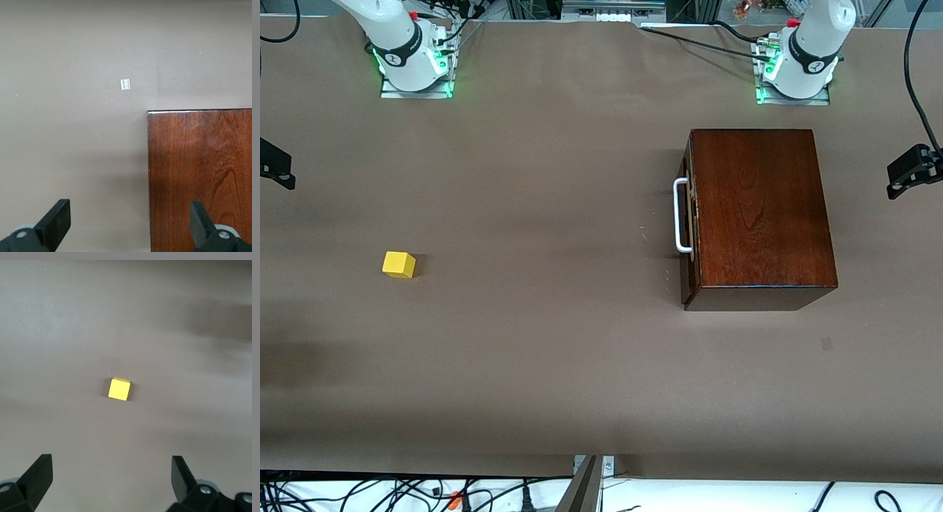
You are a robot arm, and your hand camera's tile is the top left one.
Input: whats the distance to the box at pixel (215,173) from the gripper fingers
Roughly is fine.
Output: 27 centimetres
